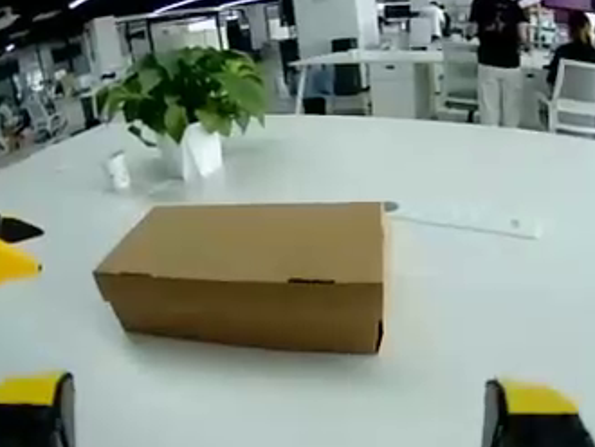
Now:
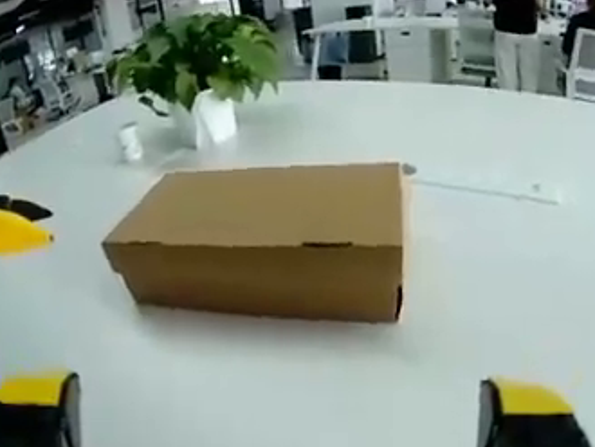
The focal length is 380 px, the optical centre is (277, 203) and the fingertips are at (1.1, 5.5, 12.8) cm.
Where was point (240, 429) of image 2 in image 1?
out of view
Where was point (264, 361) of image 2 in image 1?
[251, 390]
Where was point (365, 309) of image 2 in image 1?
[348, 341]
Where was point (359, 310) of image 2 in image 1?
[343, 343]
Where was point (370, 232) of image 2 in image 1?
[352, 269]
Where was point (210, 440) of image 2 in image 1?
out of view
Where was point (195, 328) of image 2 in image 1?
[185, 357]
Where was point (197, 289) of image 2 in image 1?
[186, 320]
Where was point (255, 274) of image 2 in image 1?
[242, 308]
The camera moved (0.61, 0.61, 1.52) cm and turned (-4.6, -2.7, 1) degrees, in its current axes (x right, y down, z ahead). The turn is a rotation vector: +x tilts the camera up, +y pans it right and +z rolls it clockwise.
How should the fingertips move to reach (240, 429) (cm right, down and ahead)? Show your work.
Same point in image 1: out of view, so can't triangulate
Depth by eye ~ 25.8 cm
Right of the camera ~ -2.9 cm
Down from the camera ~ 17.7 cm
Offset = (right, down, depth) - fingertips = (-2.9, 17.7, 25.8) - (1.1, 5.5, 12.8) = (-4.0, 12.2, 13.0) cm
Would closing now pinch that exact spot? no
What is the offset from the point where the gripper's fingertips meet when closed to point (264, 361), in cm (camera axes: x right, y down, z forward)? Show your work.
Same point in image 1: (251, 390)
Lens distortion: too large to triangulate
Depth by eye ~ 31.6 cm
Right of the camera ~ -1.2 cm
Down from the camera ~ 14.0 cm
Offset = (right, down, depth) - fingertips = (-1.2, 14.0, 31.6) - (1.1, 5.5, 12.8) = (-2.3, 8.5, 18.8) cm
Would closing now pinch that exact spot? no
